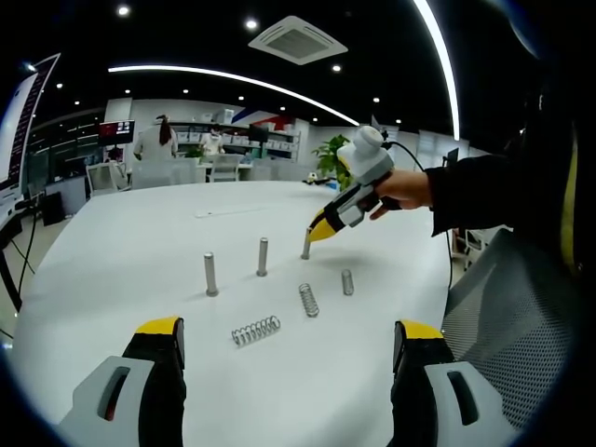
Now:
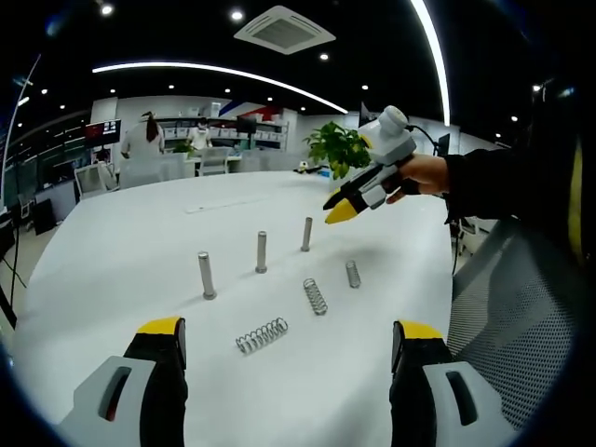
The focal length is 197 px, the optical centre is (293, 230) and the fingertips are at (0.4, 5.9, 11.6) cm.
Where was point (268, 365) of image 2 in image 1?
[260, 357]
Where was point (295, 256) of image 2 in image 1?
[295, 263]
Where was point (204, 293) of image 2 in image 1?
[207, 291]
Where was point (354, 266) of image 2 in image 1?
[349, 275]
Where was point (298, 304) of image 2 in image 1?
[292, 306]
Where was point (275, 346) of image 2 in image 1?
[269, 341]
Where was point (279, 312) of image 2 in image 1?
[274, 311]
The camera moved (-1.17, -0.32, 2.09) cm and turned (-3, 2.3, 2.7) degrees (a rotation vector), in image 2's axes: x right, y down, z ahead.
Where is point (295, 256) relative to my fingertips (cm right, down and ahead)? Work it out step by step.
In image 1: (295, 263)
Lens distortion: small
With the camera's turn undone = (295, 263) rotated by (3, -2.3, -2.7) degrees = (288, 253)
Parallax in x = 288 - 295 = -7 px, too small to triangulate
Estimated depth ~ 32.2 cm
Right of the camera = (x - centre x) * depth / focal length = (295 - 293) * 32.2 / 197 = 0.3 cm
Down from the camera = (y - centre y) * depth / focal length = (256 - 230) * 32.2 / 197 = 4.2 cm
Offset = (right, down, depth) - fingertips = (0.3, 4.2, 32.2) - (0.4, 5.9, 11.6) = (-0.1, -1.7, 20.6) cm
If I closed now, would that point be between the fingertips? no
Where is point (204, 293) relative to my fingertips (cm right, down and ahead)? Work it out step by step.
In image 1: (207, 291)
Lens distortion: too large to triangulate
Estimated depth ~ 20.7 cm
Right of the camera ~ -10.5 cm
Down from the camera ~ 7.4 cm
Offset = (right, down, depth) - fingertips = (-10.5, 7.4, 20.7) - (0.4, 5.9, 11.6) = (-10.9, 1.5, 9.1) cm
If I closed now, would that point be between the fingertips? no
